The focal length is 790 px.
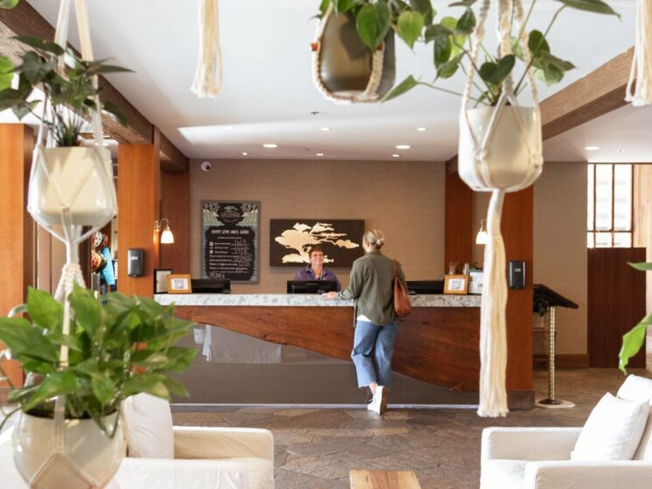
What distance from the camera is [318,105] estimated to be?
23.0 ft

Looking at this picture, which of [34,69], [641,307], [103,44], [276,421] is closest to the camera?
[34,69]

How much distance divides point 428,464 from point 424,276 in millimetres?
5899

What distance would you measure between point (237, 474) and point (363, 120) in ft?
16.8

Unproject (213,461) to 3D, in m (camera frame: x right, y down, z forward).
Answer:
(-0.47, 0.91, 3.32)

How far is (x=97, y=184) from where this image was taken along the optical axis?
0.94 m

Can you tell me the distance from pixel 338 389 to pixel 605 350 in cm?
464

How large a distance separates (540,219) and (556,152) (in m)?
1.14

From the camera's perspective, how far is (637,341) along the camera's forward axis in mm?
1137

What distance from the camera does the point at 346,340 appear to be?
732 cm

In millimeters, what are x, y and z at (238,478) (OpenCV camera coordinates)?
(-349, 931, 3129)

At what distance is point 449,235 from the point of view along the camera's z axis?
36.0ft

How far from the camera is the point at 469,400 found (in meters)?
7.70

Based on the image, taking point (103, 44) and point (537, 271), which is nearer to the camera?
point (103, 44)

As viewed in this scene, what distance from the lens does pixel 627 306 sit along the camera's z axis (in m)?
10.4

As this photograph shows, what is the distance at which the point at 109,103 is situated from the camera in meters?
1.05

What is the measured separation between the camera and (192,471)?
3184 mm

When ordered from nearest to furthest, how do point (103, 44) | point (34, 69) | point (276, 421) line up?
point (34, 69) < point (103, 44) < point (276, 421)

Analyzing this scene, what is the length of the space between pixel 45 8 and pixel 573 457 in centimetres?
361

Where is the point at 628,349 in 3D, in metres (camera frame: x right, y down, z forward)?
(0.43, 0.15, 1.14)

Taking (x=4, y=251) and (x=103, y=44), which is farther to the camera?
(x=4, y=251)

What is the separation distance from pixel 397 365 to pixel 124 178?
3.29 meters

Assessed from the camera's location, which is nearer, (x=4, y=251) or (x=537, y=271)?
(x=4, y=251)
